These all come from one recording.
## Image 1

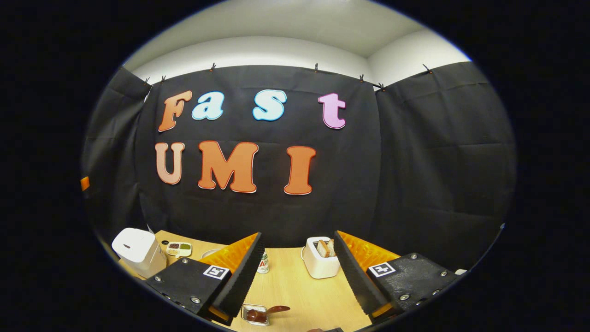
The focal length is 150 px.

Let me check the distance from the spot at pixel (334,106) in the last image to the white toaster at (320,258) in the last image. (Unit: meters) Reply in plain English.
Roughly 0.928 m in a straight line.

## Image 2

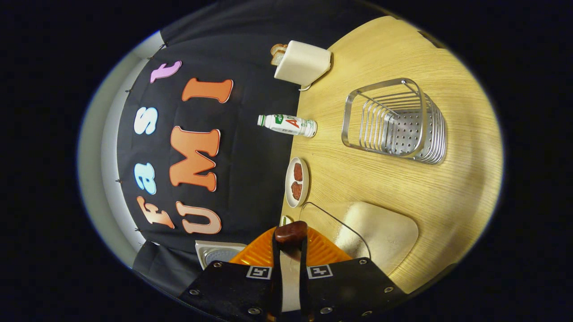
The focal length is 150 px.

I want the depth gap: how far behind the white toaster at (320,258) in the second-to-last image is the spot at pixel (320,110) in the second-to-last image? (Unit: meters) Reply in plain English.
About 0.385 m.

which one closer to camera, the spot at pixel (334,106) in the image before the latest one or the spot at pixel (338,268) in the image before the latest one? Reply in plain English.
It's the spot at pixel (338,268) in the image before the latest one.

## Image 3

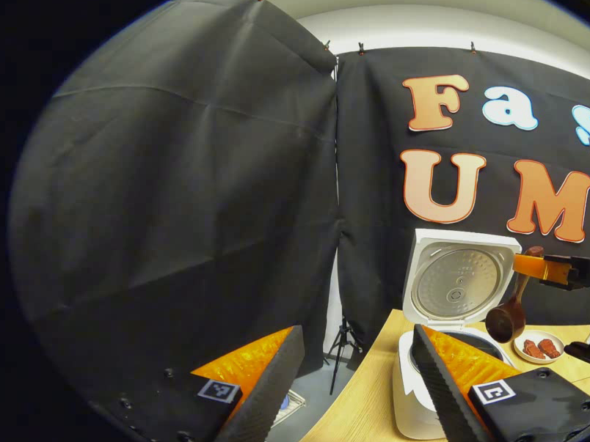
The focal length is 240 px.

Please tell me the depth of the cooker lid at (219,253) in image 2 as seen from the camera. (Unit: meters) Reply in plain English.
It's 0.366 m away.

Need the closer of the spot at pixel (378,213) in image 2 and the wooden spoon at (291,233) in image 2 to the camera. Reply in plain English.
It looks like the wooden spoon at (291,233) in image 2 is nearer.

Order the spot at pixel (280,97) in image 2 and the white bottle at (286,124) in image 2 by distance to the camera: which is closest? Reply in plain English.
The white bottle at (286,124) in image 2.

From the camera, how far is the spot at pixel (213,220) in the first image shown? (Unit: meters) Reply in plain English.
The depth is 0.768 m.

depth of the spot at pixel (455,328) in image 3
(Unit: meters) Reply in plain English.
0.400 m from the camera.

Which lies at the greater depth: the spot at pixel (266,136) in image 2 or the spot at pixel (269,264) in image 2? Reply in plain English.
The spot at pixel (266,136) in image 2 is the more distant one.

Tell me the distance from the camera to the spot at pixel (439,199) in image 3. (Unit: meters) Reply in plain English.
Roughly 0.759 m.

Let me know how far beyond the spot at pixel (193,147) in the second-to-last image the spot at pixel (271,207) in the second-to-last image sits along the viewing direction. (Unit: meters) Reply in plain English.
I'd say 0.213 m.

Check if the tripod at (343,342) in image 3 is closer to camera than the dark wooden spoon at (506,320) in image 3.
No

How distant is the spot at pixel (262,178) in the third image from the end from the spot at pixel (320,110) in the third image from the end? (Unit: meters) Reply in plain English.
Around 0.580 m.

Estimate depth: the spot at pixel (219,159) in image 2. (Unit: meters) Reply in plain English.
Close to 0.698 m.

